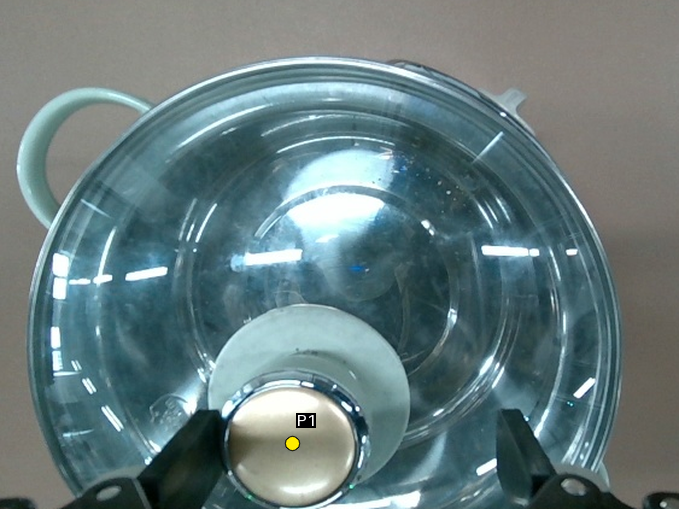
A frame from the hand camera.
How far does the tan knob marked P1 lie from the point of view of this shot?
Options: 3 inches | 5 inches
5 inches
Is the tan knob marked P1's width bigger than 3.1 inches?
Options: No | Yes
No
